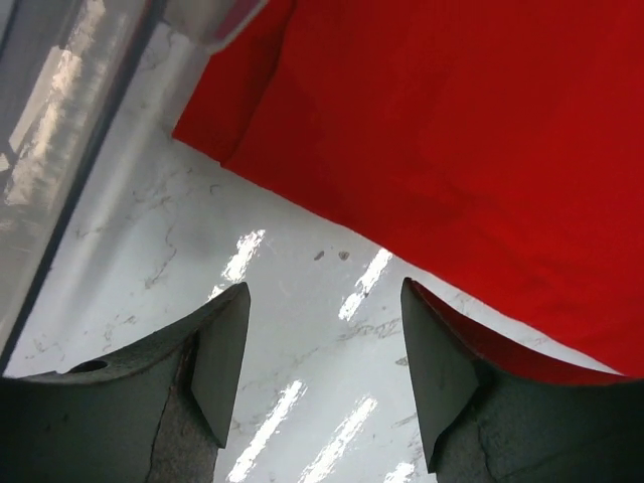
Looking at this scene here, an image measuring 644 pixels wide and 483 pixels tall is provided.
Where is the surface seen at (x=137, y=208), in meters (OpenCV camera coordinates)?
(-0.070, -0.013, 0.144)

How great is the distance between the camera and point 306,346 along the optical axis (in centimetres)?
19.9

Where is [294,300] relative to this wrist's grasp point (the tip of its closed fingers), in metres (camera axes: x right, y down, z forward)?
(-0.014, 0.008, 0.035)

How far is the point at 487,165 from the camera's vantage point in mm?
185

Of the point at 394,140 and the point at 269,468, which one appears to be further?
the point at 269,468

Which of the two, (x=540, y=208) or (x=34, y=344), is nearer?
(x=34, y=344)

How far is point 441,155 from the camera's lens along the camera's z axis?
0.174 metres

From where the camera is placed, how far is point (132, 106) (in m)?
0.130

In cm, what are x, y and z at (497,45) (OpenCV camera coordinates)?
(7.0, -8.1, 16.0)

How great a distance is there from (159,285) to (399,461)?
214 mm

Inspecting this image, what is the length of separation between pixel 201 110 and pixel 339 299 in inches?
4.14

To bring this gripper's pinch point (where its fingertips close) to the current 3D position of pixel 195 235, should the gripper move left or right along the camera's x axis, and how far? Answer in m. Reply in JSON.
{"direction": "left", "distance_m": 0.051}

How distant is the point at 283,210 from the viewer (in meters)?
0.163

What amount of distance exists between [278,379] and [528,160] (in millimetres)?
167

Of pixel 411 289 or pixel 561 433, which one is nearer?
pixel 561 433

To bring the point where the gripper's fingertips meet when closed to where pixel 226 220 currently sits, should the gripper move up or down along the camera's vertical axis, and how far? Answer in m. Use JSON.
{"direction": "up", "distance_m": 0.027}

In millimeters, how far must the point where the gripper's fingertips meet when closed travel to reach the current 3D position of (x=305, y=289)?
36

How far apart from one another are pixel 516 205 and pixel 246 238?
137 mm

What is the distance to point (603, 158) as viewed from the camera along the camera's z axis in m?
0.206

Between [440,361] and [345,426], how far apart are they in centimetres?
16.3

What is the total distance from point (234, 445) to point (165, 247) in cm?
12.6

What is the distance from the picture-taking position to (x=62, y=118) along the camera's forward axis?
125 millimetres

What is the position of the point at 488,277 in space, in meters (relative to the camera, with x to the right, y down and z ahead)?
(0.089, 0.019, 0.217)

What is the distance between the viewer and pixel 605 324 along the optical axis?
27.5cm

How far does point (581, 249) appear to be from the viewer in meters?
0.232

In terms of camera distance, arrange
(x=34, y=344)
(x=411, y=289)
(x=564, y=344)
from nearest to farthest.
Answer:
(x=411, y=289) → (x=34, y=344) → (x=564, y=344)

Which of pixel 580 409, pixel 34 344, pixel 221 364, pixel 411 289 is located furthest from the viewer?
pixel 34 344
